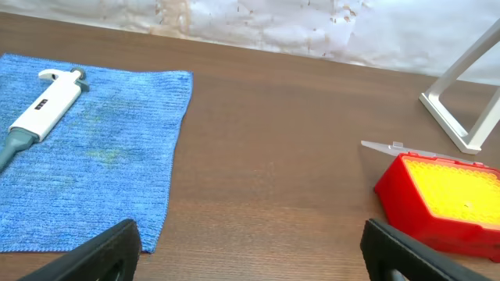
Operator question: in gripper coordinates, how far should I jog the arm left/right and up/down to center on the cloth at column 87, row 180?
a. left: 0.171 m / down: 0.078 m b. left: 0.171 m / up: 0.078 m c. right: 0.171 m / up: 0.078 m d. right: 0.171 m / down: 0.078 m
a.
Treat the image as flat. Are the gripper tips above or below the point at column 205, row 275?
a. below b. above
b.
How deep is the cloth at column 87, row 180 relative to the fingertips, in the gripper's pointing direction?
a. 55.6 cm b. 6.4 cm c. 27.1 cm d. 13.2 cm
d.
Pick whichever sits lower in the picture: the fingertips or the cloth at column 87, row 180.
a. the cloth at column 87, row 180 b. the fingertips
b.
